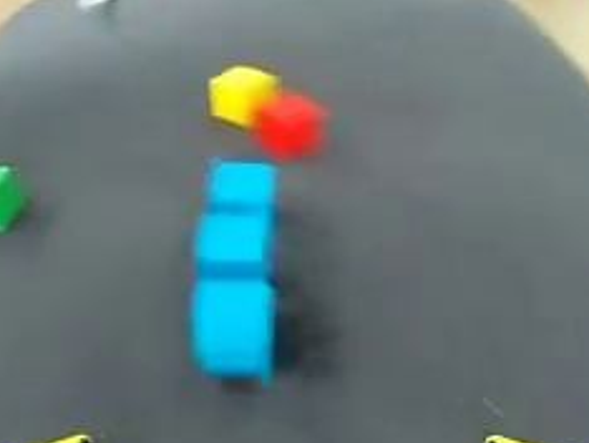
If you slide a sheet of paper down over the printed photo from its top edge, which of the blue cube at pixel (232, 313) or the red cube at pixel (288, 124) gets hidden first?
the red cube

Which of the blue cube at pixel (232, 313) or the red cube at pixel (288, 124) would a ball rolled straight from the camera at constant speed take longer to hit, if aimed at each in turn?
the red cube

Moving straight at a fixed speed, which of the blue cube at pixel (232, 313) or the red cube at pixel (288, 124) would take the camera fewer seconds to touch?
the blue cube

